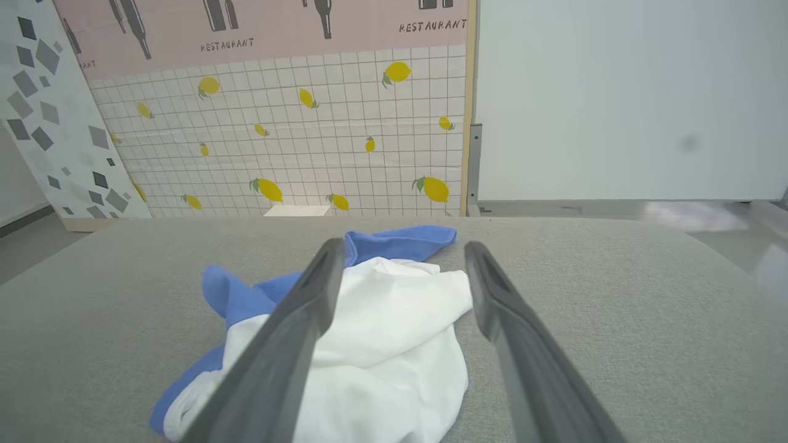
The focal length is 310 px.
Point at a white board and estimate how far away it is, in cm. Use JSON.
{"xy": [633, 87], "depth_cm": 90.4}
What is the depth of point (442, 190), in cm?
99.1
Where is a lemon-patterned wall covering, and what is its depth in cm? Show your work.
Position in the image: (329, 128)
Edge pixels: (277, 58), (278, 203)
Size in pixels = sqrt((278 - 277)^2 + (203 - 58)^2) = 145 px
Actual size: about 47.2 cm
Distance = focal length * actual size / size in pixels = 310 * 47.2 / 145 = 100.9 cm
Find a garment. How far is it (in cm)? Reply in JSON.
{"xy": [239, 302], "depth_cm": 21.4}
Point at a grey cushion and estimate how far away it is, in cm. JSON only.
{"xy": [666, 323], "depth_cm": 28.8}
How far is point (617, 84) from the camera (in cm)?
90.7
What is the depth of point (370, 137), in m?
0.94
